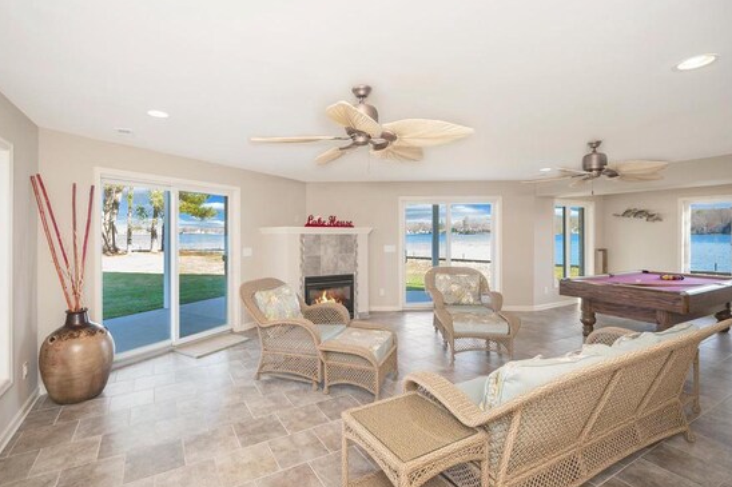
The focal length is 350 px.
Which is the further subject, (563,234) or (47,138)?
(563,234)

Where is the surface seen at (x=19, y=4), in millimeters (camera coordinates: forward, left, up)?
(1451, 1517, 1043)

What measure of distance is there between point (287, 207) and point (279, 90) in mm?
3655

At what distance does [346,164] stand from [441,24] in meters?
3.27

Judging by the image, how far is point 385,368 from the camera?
3097 millimetres

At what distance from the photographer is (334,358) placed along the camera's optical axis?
3071 mm

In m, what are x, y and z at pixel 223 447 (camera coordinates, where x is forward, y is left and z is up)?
(2.25, 0.96, -1.38)

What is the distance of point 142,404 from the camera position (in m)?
2.79

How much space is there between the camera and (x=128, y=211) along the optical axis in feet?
14.3

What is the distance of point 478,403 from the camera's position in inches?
78.4

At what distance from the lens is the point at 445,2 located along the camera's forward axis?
5.00 feet

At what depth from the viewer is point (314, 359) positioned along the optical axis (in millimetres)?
3178

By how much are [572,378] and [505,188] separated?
5.54 meters

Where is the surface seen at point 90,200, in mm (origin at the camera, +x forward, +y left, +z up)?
(3254, 2713, 416)

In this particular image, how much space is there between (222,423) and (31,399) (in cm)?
176

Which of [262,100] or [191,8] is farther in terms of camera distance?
[262,100]

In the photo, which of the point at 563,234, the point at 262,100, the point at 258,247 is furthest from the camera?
the point at 563,234

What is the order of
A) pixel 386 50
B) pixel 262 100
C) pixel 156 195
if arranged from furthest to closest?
pixel 156 195 > pixel 262 100 > pixel 386 50

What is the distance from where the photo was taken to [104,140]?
3.47 m

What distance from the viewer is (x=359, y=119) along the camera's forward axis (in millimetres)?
1968

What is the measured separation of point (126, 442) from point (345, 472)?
1.66 meters

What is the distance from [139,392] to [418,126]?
327cm

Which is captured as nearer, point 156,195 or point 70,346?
point 70,346
